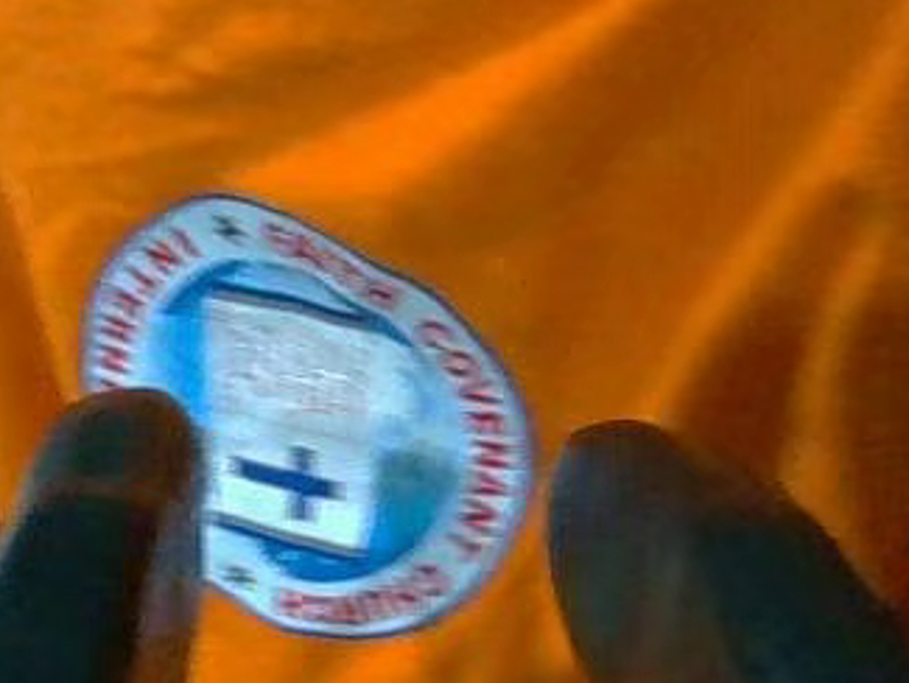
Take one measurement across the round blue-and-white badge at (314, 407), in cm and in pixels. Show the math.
Physical size ≈ 8.2 cm
Endpoints: (189, 202), (441, 616)
Size in the image = sqrt((441 - 189)^2 + (616 - 202)^2) = 485 px
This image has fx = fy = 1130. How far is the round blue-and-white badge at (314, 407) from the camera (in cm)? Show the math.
Depth = focal length * physical size / size in the image = 1130 * 8.2 / 485 = 19.1 cm
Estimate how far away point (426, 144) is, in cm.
16.1
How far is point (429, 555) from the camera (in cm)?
19.2
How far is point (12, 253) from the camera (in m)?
0.217
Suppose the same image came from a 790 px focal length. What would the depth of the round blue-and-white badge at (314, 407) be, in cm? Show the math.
Depth = focal length * physical size / size in the image = 790 * 8.2 / 485 = 13.4 cm
